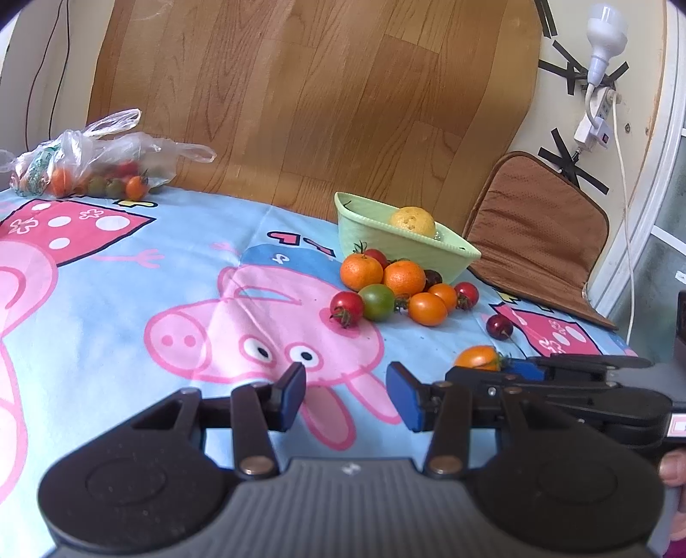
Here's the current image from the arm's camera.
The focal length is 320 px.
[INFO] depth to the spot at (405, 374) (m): 0.13
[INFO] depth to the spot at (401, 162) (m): 0.48
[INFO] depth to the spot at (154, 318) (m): 0.17
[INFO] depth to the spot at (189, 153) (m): 0.39
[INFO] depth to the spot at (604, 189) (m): 0.51
